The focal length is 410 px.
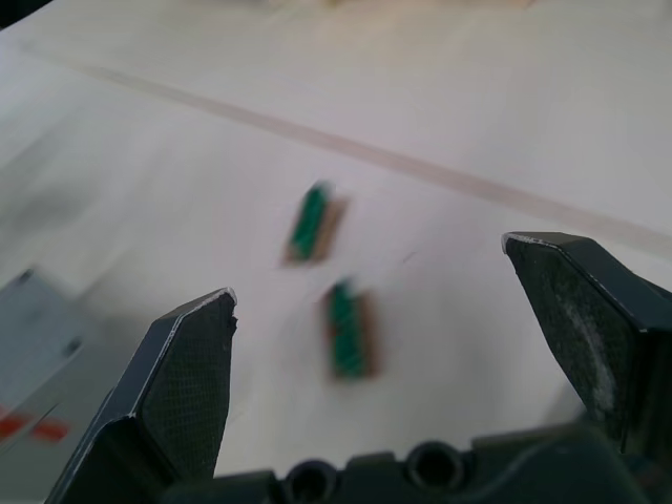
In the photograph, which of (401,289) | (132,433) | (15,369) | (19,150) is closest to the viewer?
(132,433)

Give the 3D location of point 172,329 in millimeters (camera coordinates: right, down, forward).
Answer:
(-30, 15, 76)

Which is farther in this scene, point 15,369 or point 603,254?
point 15,369

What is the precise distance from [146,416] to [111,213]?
236 millimetres

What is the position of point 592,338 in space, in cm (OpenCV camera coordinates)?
(4.4, 1.5, 6.9)

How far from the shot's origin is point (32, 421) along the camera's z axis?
157mm

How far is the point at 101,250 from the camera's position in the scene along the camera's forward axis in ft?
0.80

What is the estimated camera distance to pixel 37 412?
0.513 feet

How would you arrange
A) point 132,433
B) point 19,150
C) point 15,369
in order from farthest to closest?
point 19,150
point 15,369
point 132,433

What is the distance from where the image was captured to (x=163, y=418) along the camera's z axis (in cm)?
6.5

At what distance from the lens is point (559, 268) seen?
0.08m

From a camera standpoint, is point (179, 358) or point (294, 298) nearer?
point (179, 358)

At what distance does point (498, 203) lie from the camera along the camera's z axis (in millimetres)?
239

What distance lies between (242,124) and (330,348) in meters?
0.19

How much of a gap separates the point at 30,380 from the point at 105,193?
0.15 m

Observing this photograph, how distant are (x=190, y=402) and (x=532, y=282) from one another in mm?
75

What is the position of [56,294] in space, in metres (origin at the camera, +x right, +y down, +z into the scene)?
(-0.120, 0.020, 0.174)

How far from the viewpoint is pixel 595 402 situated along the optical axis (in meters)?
0.07

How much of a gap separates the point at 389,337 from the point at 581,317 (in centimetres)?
12.6

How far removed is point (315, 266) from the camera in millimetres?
221

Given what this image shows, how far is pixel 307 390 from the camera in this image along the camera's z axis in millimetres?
182

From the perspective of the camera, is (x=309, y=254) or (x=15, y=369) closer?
(x=15, y=369)
